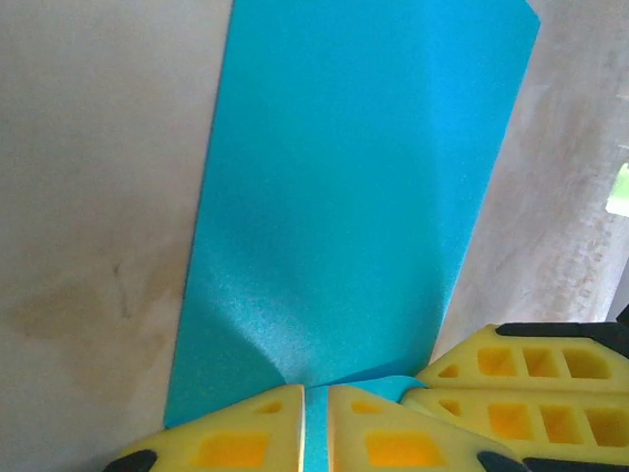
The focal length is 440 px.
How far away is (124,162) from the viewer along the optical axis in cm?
5.3

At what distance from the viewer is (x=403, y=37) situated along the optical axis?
0.086 meters

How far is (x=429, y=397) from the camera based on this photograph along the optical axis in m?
0.122

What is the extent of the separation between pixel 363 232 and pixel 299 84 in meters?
0.036

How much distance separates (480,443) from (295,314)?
1.53 inches

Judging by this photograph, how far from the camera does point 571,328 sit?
0.134 meters

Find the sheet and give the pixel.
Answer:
(352, 177)

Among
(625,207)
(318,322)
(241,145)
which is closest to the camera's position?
(241,145)

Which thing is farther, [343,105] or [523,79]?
[523,79]

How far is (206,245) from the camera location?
0.065 metres

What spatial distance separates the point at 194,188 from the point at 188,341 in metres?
0.024

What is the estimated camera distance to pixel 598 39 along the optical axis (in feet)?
0.585

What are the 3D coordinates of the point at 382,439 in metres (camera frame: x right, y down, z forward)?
(0.011, 0.033, 0.070)

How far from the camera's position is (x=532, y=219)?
0.185 m

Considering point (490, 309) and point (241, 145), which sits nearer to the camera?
point (241, 145)

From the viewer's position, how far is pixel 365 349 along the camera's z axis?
0.110m

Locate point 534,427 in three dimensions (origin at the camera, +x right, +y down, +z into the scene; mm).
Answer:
(57, 49, 110)
